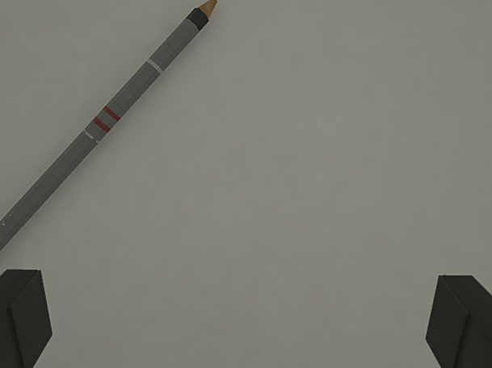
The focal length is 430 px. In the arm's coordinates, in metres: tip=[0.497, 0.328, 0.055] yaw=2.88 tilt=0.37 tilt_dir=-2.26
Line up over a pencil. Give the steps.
Pencil: pixel (98, 128)
Where the gripper would land: (214, 247)
Error right in the image: about -0.047 m
Error up in the image: about 0.048 m
Image right, in the arm's axes = (cos(yaw), sin(yaw)) = (cos(2.88), sin(2.88)) = (-0.966, 0.259)
Image up, in the arm's axes = (-sin(yaw), cos(yaw)) = (-0.259, -0.966)
Move = error right * image right + error up * image up = -0.047 * (-0.966, 0.259) + 0.048 * (-0.259, -0.966) = (0.033, -0.059) m
New position = tip + move = (0.497, 0.328) + (0.033, -0.059) = (0.530, 0.269) m
Length of the move = sqrt(0.033^2 + (-0.059)^2) = 0.068 m
Lined up before moving (within 0.02 m)? 0.068 >= 0.02, so no
